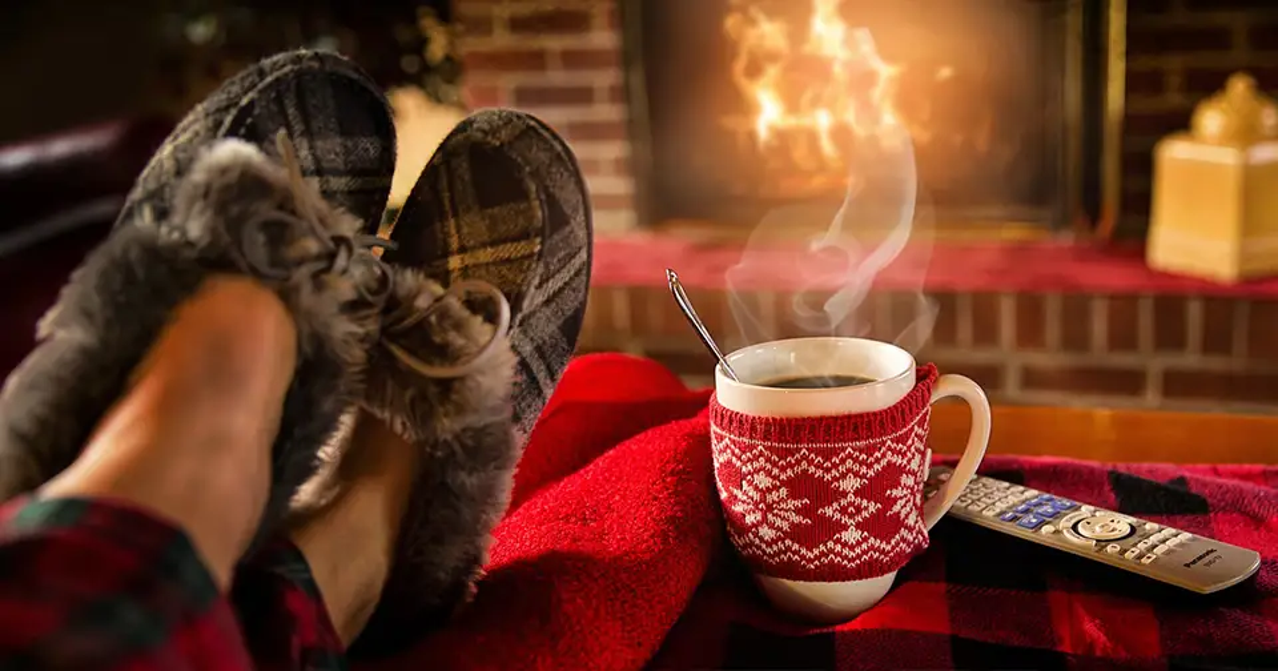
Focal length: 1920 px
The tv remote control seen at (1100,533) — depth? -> Approximately 86.6 cm
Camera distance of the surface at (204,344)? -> Approximately 73.0 cm
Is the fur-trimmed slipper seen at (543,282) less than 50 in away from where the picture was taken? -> Yes
